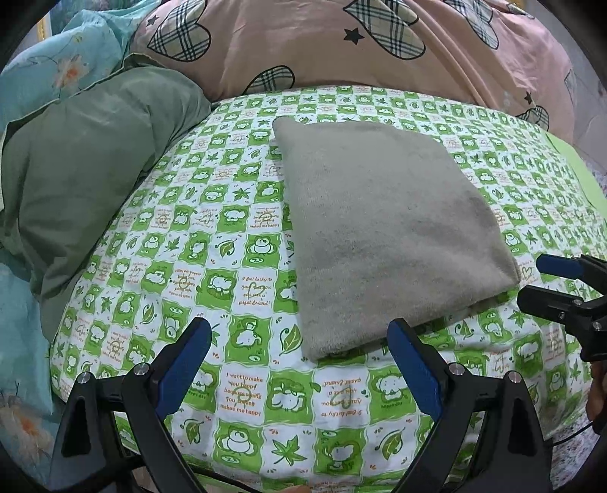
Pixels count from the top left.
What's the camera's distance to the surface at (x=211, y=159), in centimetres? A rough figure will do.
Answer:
38
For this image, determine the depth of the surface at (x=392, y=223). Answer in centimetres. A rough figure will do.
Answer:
19
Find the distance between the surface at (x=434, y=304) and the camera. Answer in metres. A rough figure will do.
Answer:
0.16
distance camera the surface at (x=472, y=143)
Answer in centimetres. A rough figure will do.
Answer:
33
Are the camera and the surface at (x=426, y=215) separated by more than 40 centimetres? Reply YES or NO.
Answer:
NO
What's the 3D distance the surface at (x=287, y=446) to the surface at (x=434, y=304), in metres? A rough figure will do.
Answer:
0.16
